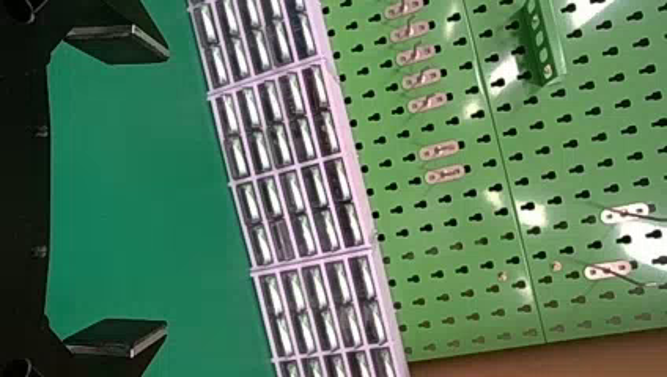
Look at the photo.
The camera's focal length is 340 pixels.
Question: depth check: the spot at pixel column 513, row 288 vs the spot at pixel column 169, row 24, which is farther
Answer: spot at pixel column 513, row 288

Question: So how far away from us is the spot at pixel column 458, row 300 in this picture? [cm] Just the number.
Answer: 69.7

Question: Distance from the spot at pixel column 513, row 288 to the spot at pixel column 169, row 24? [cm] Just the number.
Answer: 79.9

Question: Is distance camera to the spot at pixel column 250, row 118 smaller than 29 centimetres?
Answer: No.

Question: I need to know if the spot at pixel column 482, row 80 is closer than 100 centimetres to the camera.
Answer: Yes.

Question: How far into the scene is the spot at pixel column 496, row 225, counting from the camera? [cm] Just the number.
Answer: 67.5

